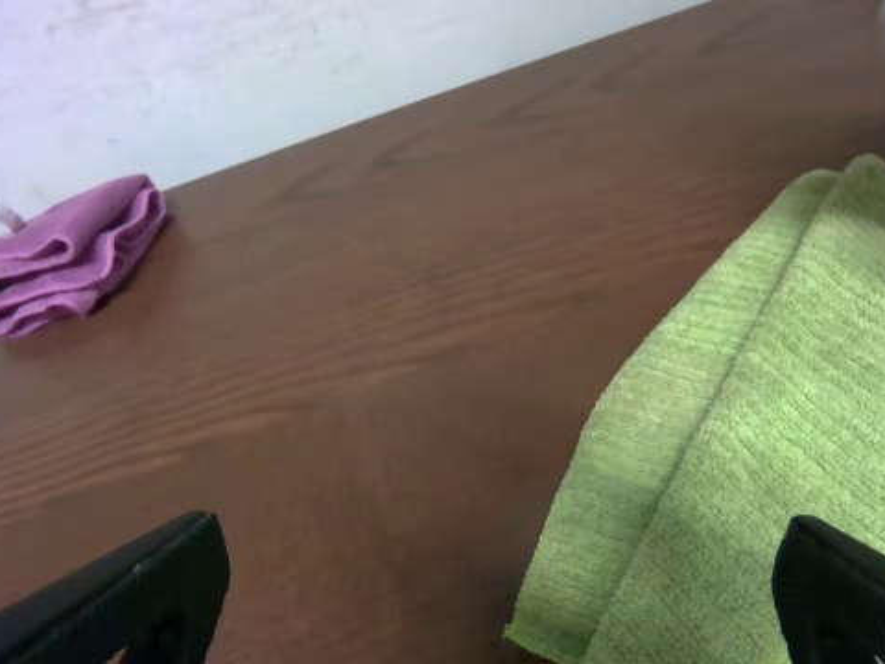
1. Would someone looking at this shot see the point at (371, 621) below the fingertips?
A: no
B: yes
B
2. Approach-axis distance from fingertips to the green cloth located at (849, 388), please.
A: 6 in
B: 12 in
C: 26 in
A
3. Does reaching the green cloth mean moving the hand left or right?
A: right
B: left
A
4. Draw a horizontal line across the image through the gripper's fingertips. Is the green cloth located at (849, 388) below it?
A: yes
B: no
B
